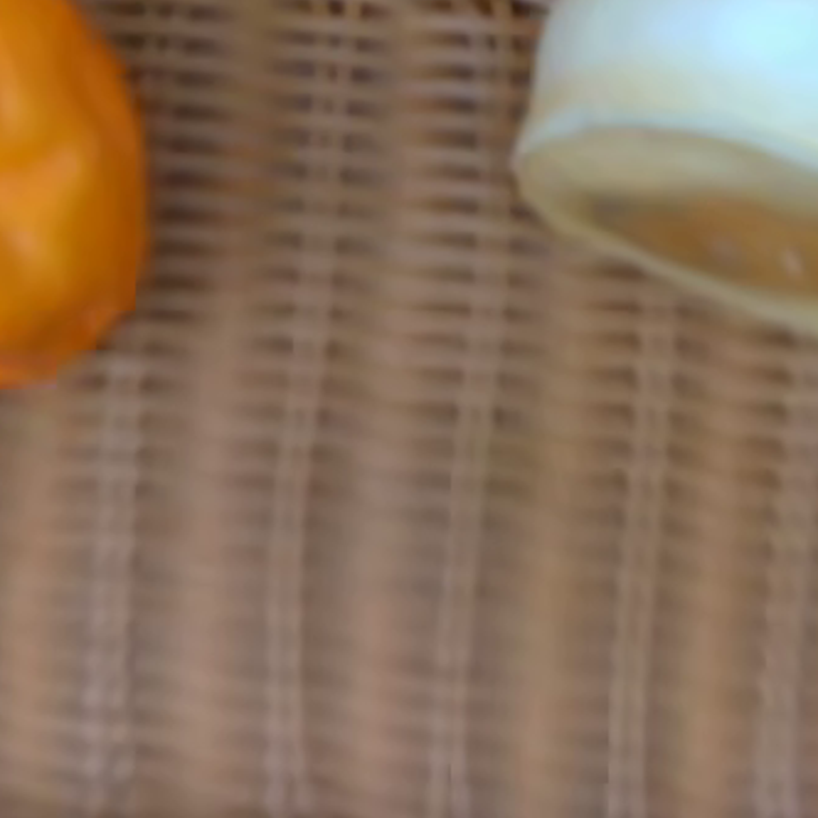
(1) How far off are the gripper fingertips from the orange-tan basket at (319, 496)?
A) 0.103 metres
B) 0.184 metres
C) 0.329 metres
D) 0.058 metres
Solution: A)
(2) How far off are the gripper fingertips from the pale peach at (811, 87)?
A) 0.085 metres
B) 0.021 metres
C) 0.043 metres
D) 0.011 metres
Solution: A)
